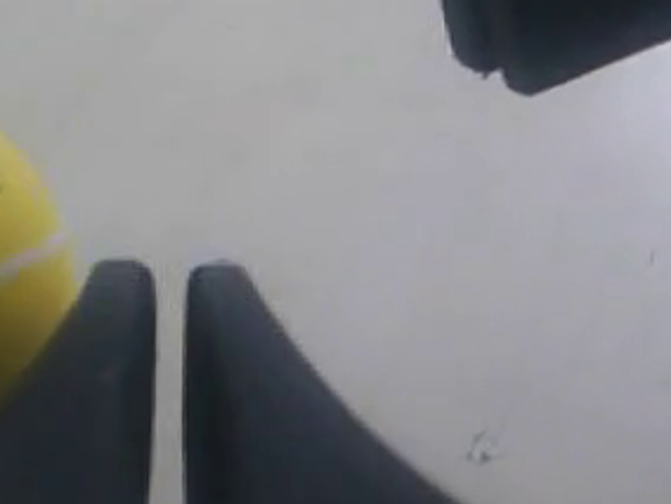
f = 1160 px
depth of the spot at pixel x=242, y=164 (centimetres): 50.6
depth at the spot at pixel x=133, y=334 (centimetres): 9.8
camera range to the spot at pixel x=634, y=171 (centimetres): 49.3
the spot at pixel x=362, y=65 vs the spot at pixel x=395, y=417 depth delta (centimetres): 14.1
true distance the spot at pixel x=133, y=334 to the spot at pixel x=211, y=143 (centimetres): 42.4
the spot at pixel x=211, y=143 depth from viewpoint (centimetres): 51.7
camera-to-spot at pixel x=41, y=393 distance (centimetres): 8.9
